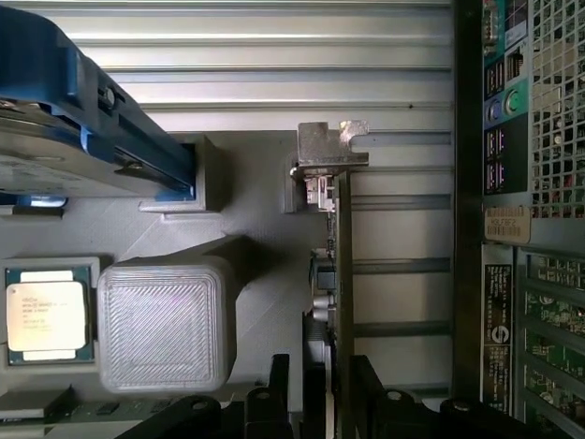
pixel of the gpu: (344, 267)
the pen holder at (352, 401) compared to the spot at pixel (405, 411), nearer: Pen holder not visible.
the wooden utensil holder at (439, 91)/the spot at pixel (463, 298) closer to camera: Wooden utensil holder not visible.
